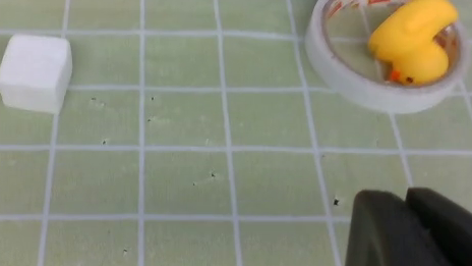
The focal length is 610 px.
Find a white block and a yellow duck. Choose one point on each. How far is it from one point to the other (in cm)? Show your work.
White block: pixel (34, 75), depth ~ 34.7 cm
Yellow duck: pixel (402, 43), depth ~ 36.7 cm
Gap in the image plane ~ 21.6 cm
Depth gap = 36.7 - 34.7 = 2.0 cm
Total distance = sqrt(gap in the image plane**2 + depth gap**2) = sqrt(21.6**2 + 2.0**2) = 21.7 cm
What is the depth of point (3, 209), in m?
0.325
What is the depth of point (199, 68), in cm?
38.8
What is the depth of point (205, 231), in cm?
32.1
